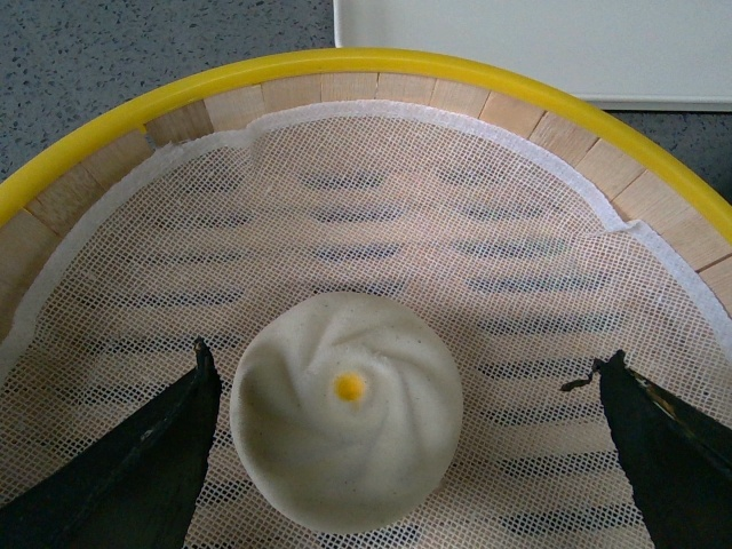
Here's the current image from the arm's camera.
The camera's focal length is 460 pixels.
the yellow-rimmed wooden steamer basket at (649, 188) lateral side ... right
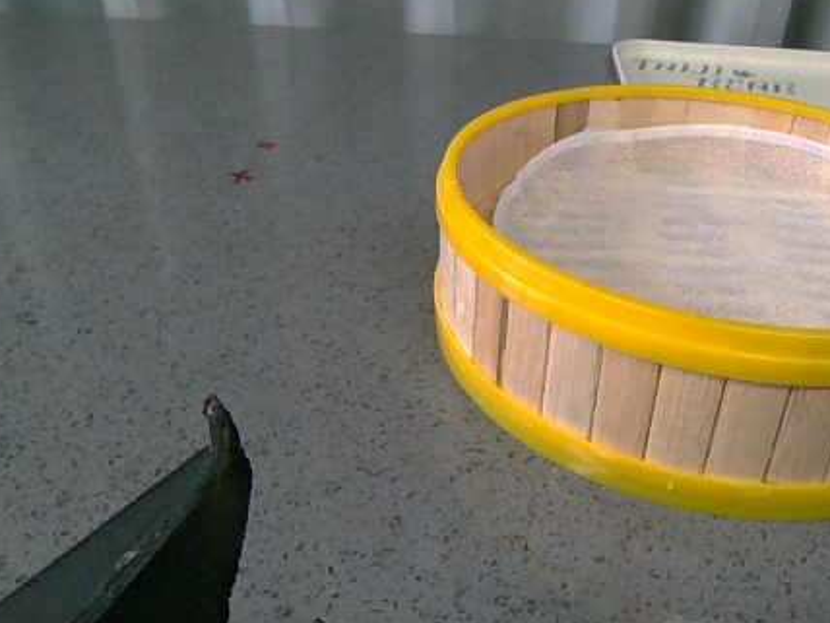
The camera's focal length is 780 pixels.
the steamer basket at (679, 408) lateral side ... right
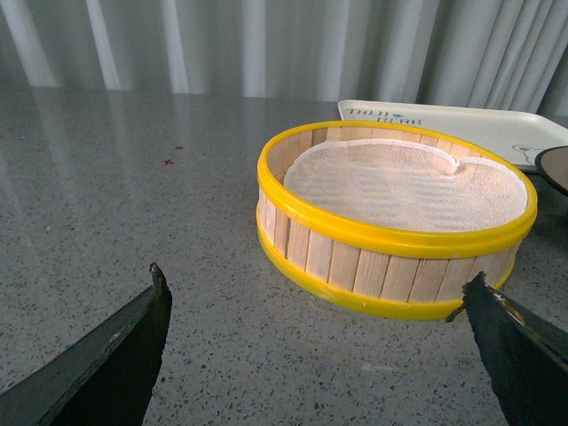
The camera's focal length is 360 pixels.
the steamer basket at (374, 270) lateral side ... right
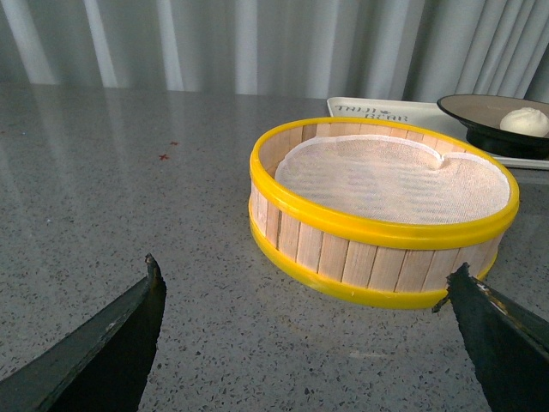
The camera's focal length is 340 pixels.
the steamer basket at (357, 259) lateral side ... right
